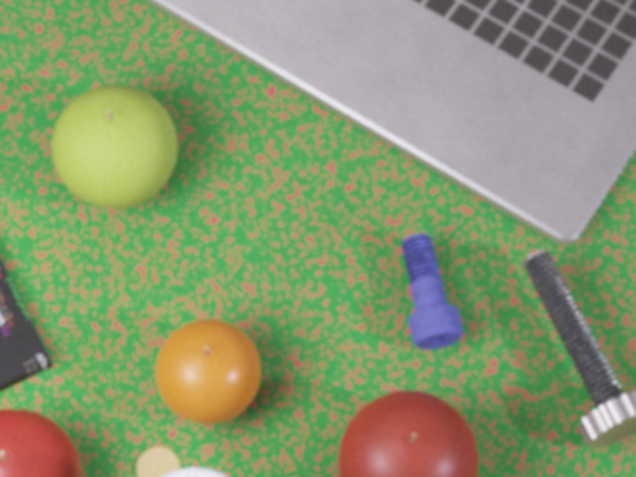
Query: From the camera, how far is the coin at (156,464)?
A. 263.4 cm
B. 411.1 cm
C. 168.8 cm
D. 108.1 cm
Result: D
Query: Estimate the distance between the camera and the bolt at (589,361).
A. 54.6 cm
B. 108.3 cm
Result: B
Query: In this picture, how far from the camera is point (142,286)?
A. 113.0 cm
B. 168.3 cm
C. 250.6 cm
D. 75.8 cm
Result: A
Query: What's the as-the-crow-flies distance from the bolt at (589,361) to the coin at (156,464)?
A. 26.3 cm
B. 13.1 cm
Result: A
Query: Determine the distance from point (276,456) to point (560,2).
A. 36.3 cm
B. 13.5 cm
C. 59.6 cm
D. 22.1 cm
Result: A
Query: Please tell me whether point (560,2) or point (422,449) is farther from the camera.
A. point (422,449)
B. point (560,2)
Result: B
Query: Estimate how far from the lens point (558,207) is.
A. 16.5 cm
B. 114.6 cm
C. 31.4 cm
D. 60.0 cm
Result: B
